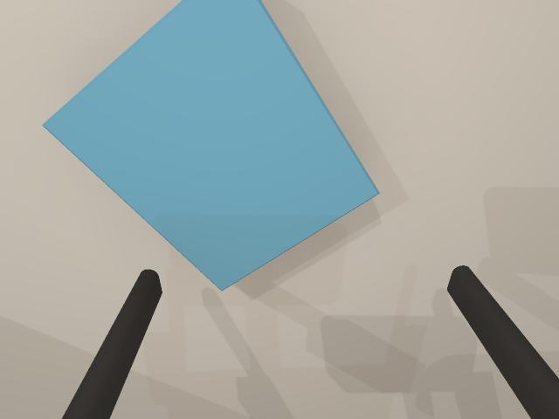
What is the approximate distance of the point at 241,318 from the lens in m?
0.162

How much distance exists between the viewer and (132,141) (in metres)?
0.097

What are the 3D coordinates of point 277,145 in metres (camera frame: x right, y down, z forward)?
(-0.001, -0.019, 0.101)

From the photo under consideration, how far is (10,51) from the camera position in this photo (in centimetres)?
10.3

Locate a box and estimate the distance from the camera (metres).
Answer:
[216, 139], 0.099 metres

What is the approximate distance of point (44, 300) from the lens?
14.8 cm

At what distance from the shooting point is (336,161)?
0.105 meters

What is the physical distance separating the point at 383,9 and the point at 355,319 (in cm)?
13.4

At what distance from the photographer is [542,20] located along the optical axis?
11.0 centimetres

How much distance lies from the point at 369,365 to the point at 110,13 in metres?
0.197

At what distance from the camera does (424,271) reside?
0.517 ft

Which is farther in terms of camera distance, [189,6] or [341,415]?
[341,415]

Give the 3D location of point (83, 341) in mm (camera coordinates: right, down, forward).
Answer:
(-95, 64, 162)

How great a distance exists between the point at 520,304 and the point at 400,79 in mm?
137

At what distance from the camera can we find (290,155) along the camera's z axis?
0.338ft

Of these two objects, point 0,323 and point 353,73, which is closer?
point 353,73

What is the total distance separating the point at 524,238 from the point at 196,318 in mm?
156
